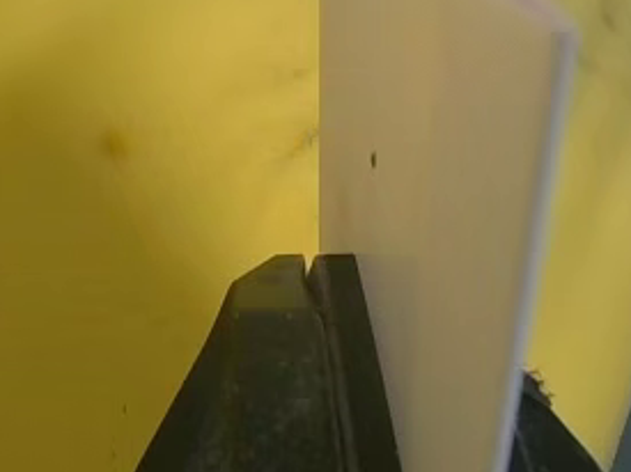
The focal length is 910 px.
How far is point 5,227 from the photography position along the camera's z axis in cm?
10.8

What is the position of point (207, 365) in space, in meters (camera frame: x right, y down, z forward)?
(-0.009, 0.011, 0.077)

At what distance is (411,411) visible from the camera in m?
0.064

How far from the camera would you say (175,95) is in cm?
13.6

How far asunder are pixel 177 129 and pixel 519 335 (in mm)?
92

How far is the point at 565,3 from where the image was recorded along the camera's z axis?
9.77 inches

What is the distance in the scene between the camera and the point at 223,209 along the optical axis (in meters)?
0.134

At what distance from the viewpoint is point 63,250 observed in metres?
0.112

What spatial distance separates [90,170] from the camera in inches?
4.73

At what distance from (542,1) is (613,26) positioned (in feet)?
0.761

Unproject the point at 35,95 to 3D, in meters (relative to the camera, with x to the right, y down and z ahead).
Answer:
(-0.037, -0.019, 0.119)

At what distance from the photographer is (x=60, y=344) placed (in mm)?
107

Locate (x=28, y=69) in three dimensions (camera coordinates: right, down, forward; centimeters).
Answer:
(-3.9, -2.2, 12.0)

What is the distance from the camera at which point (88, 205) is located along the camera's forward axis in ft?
0.386
